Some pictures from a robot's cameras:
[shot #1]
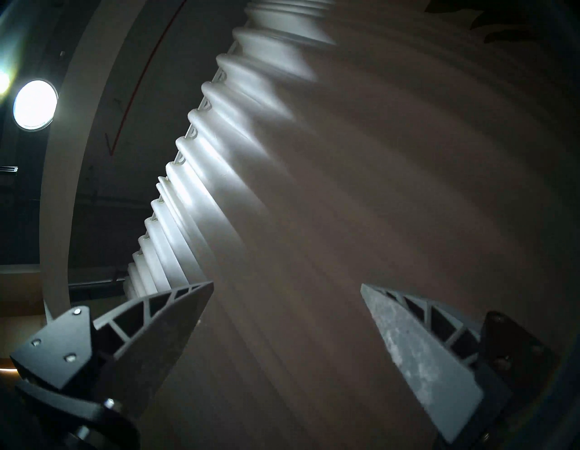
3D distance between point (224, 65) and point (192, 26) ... 1.67 m.
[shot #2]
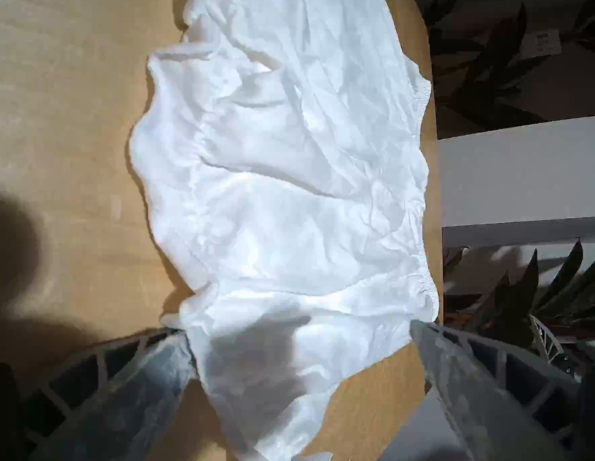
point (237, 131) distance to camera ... 0.12 m.
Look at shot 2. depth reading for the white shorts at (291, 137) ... 0.14 m.
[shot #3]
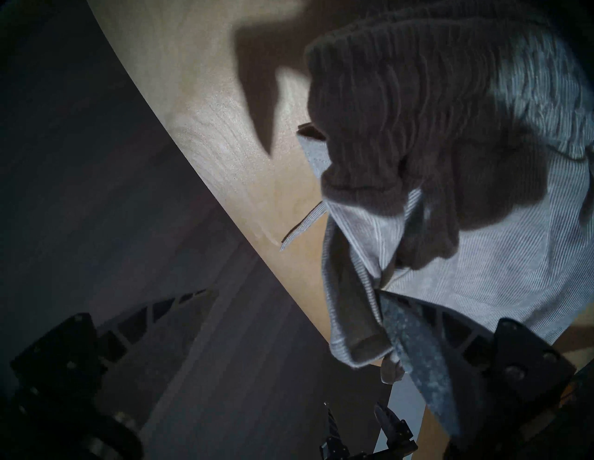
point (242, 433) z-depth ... 1.02 m.
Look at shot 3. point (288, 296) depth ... 1.33 m.
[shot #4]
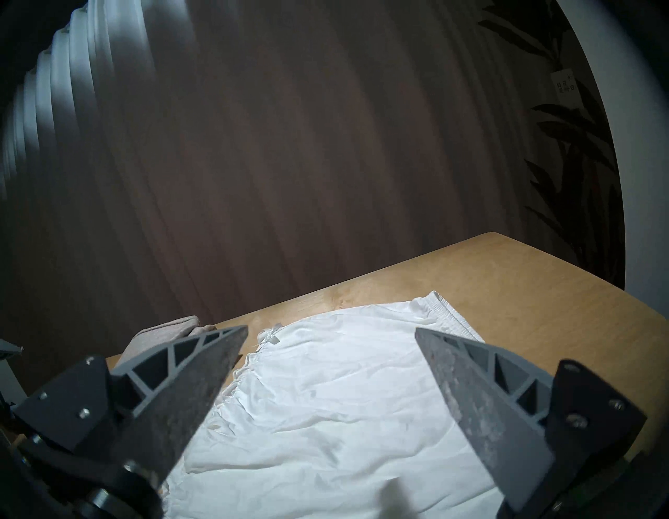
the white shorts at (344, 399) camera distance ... 0.24 m.
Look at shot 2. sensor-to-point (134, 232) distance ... 0.10 m.
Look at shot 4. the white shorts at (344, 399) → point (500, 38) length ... 1.29 m.
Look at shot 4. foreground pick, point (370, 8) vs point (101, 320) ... Point (370, 8).
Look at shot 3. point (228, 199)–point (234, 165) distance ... 0.06 m.
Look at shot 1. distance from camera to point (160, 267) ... 1.77 m.
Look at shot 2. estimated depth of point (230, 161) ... 0.13 m.
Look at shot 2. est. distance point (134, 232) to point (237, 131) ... 0.05 m.
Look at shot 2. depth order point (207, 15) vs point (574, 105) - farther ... Point (574, 105).
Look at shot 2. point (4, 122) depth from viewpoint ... 0.07 m.
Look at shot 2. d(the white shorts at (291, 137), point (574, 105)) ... 1.19 m.
